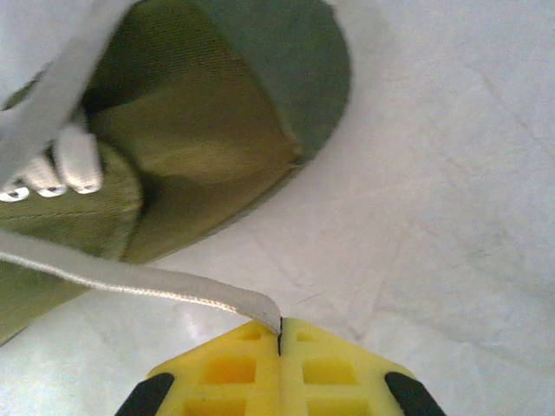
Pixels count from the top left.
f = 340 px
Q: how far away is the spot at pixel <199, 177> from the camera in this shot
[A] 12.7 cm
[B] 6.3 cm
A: A
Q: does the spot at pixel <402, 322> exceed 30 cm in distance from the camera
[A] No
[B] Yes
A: A
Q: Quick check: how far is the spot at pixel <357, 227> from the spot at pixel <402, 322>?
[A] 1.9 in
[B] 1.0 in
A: A
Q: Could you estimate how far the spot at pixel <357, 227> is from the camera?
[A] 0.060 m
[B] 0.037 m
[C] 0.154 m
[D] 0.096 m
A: C
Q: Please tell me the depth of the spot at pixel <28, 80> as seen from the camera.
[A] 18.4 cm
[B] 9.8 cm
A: A
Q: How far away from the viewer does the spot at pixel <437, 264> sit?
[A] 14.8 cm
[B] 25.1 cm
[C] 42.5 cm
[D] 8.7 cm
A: A
